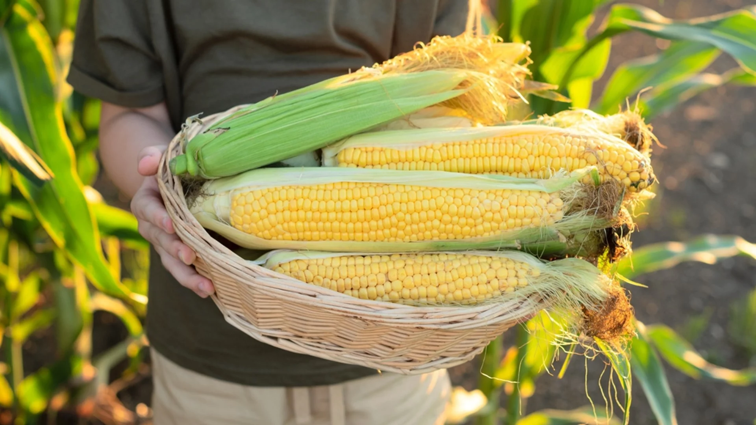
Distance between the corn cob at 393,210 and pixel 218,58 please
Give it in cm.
15.3 cm.
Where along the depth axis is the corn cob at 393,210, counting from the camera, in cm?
49.1 cm.
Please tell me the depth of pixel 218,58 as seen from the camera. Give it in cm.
54.6 cm.
